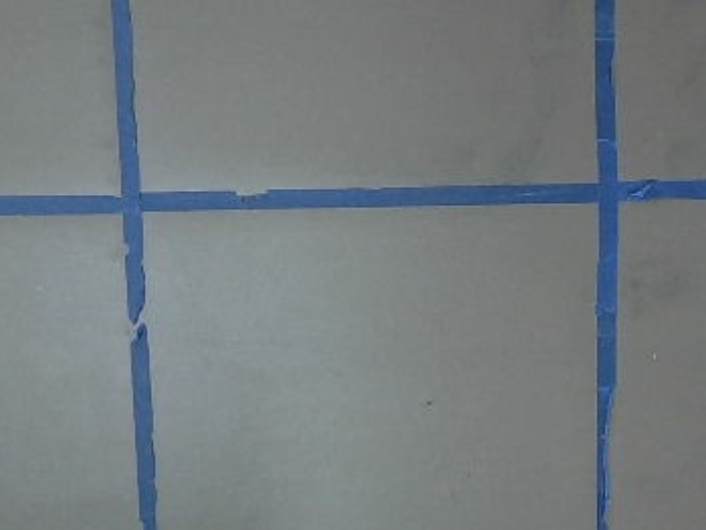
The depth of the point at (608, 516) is 484 mm.
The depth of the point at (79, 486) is 524 mm.
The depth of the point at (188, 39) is 481 mm.
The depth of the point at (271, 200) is 487 mm.
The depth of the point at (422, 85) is 466 mm.
